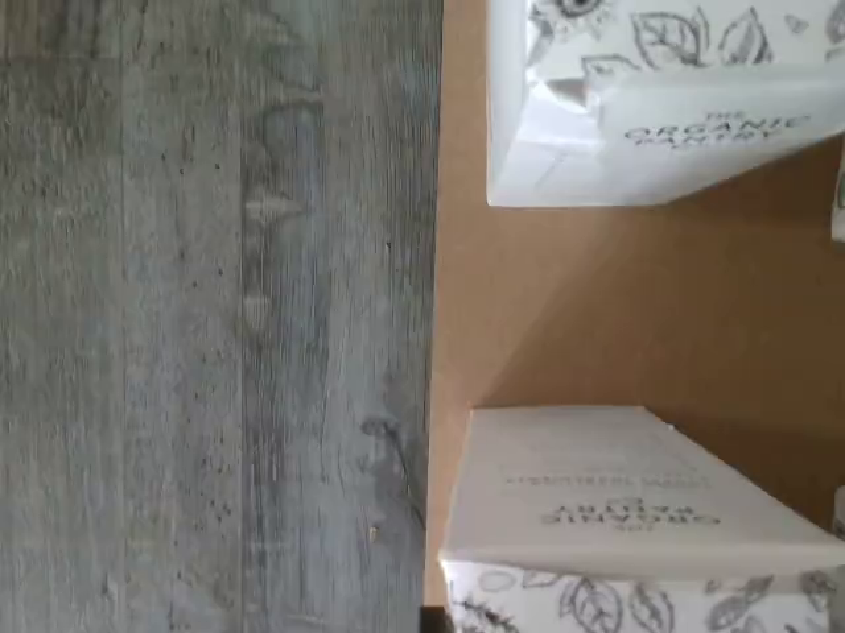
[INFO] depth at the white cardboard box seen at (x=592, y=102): 0.12 m
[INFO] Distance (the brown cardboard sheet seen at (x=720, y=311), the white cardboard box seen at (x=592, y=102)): 0.19 m
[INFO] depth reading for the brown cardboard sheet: 0.29 m
